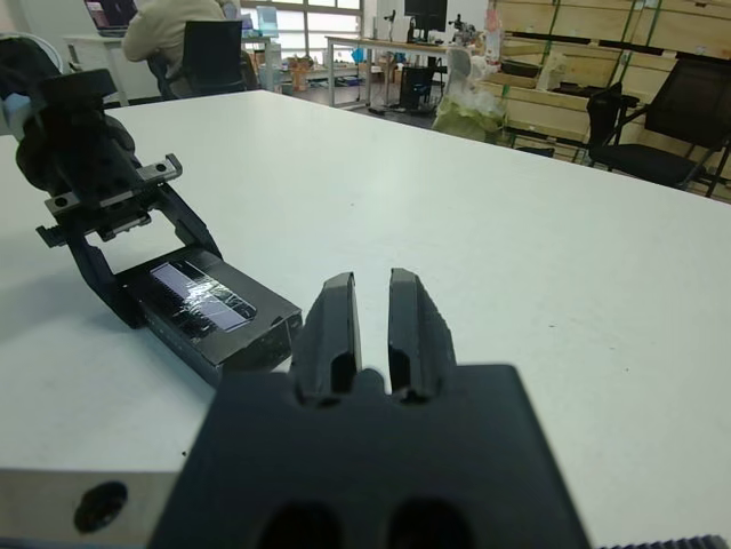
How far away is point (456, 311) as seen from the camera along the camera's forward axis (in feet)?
0.79

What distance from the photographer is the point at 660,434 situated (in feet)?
0.57

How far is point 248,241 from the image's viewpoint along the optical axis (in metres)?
0.30

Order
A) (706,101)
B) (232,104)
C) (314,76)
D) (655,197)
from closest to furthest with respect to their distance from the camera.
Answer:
(655,197), (232,104), (706,101), (314,76)

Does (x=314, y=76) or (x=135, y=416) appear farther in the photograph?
(x=314, y=76)

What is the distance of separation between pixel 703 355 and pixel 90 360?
378mm

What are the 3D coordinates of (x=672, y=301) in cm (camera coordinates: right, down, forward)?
(23.3, 0.6, 26.5)

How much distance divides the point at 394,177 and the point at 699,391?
376 millimetres

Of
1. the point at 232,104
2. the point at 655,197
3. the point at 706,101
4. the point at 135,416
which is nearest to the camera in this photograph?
the point at 135,416

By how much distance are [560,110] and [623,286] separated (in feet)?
7.94

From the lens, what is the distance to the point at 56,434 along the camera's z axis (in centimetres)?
15.5

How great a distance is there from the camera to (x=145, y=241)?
0.953 feet

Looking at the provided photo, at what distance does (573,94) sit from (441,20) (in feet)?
6.04

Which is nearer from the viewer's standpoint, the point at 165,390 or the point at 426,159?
the point at 165,390

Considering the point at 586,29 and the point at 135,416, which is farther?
the point at 586,29

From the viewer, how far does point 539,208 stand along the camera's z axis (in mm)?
399

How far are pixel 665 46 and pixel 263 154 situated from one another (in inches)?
99.11

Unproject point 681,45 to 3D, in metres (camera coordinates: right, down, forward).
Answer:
(1.671, -1.365, 1.775)

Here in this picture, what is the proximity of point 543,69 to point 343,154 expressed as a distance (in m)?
2.50

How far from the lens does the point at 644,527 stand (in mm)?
137

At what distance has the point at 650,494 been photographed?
14.8cm

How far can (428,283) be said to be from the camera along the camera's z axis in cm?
26.5

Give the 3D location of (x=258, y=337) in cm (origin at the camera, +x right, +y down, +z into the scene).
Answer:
(-6.5, 2.4, 18.5)
